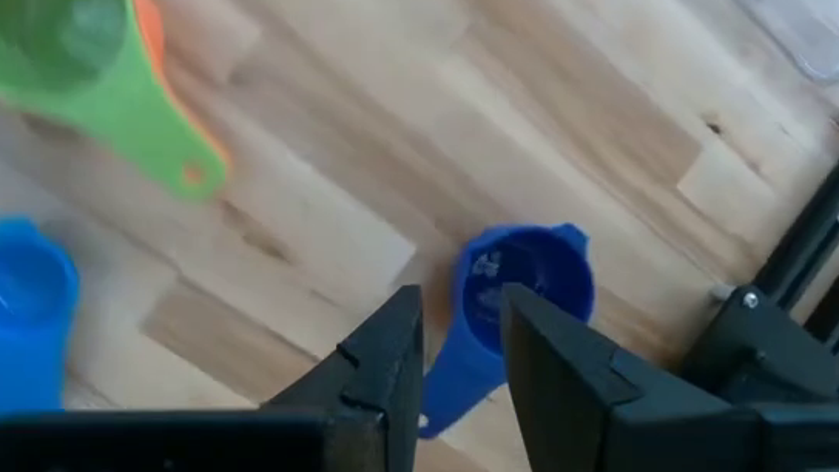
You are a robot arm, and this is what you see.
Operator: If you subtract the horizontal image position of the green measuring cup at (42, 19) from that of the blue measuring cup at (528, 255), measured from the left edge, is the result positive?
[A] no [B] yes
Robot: B
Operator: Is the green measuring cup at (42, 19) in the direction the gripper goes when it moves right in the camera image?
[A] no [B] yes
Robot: A
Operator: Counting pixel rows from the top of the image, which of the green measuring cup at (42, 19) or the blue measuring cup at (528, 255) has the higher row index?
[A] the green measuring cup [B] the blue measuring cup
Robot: B
